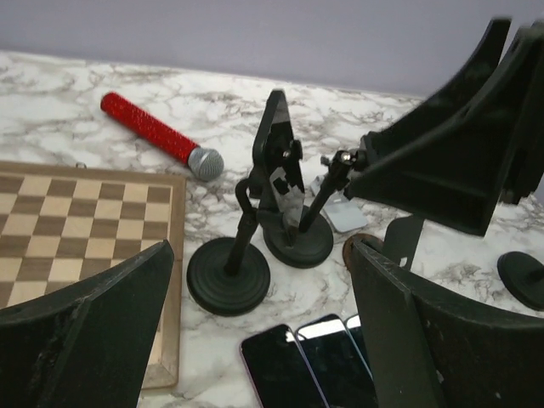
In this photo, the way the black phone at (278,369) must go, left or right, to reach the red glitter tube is left.
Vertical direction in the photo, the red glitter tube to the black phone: down.
